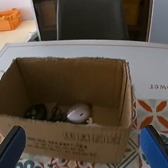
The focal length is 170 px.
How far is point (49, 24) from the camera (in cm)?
134.3
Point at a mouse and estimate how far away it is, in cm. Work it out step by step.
Location: (78, 112)
Endpoints: (66, 113), (90, 113)
Size in pixels = 90 - 66 = 24 px
Actual size ≈ 5.4 cm
Distance = focal length · actual size / size in pixels = 170 · 5.4 / 24 = 38.3 cm
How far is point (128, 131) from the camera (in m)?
0.22
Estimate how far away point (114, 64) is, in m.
0.32
